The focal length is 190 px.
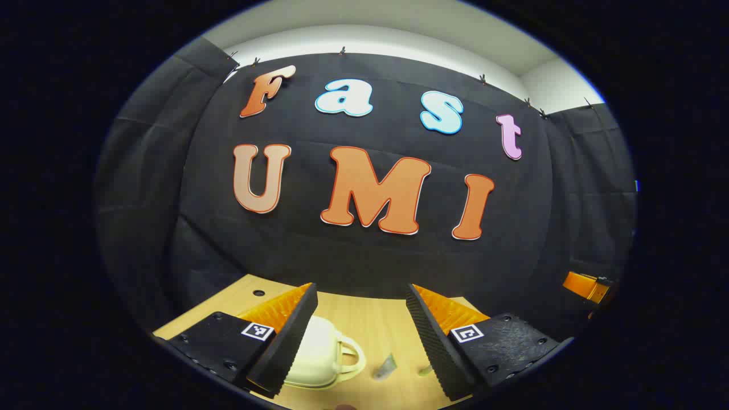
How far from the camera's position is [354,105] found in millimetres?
610

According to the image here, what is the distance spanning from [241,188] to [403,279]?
855mm

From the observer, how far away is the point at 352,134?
24.94 inches

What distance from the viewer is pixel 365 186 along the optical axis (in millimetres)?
670

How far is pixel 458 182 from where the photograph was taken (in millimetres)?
666

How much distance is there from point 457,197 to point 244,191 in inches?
35.72

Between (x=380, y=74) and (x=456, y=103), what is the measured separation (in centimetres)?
36.3

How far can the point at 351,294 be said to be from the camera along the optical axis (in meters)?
0.785

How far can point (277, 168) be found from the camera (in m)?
0.652

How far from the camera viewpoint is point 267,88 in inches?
22.72

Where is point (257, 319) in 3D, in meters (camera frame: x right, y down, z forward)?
(-0.063, 0.076, 0.076)

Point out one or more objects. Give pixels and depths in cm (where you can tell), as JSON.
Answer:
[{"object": "light wooden table", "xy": [364, 324], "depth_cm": 63.1}, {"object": "cream hard-shell suitcase", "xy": [319, 356]}]

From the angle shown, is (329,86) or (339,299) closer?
(329,86)

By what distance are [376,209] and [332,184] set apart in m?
0.198

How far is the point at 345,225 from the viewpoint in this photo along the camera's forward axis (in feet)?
2.321

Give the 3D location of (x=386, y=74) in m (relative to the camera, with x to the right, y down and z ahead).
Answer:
(0.099, -0.661, 0.584)
